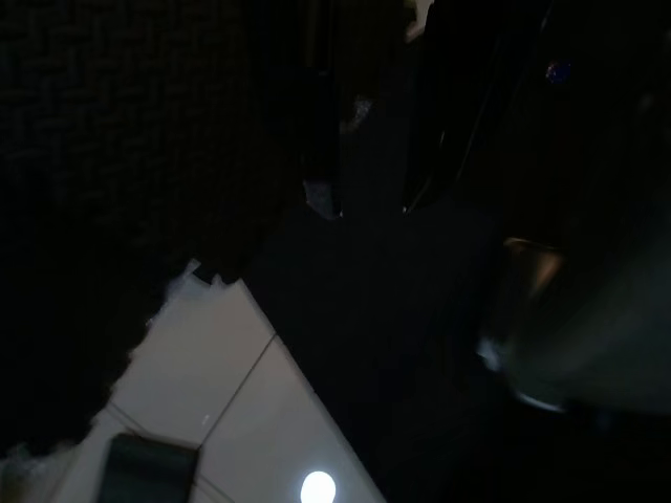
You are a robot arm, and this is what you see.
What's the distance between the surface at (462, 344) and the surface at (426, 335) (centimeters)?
Approximately 5.1 centimeters.
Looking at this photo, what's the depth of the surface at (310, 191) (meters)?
Close to 0.094 meters.
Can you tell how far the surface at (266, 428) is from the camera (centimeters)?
That's 58.0 centimeters.
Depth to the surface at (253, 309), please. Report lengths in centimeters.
Maybe 62.5 centimeters.
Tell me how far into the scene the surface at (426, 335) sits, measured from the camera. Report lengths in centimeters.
I'd estimate 58.4 centimeters.
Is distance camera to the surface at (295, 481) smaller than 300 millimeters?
No.
